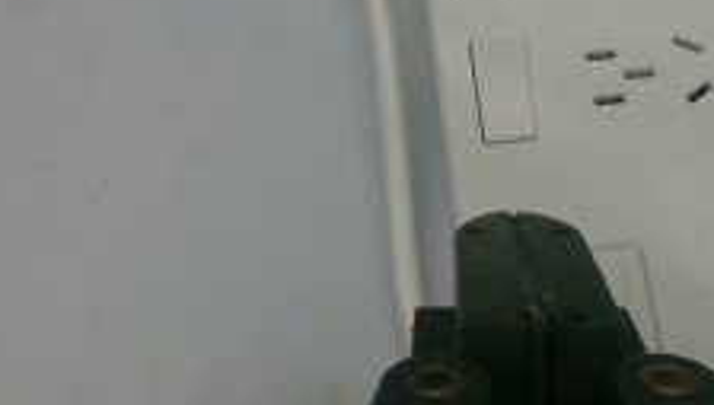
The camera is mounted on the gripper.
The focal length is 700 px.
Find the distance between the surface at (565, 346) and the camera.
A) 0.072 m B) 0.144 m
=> A)
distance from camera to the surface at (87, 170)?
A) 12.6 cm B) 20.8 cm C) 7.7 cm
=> B)
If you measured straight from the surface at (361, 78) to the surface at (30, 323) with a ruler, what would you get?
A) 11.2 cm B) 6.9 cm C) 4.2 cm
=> A)
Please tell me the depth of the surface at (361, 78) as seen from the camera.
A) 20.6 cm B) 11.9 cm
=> A)
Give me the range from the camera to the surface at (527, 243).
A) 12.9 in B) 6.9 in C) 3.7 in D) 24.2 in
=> C)
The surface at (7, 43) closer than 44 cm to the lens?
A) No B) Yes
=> B)
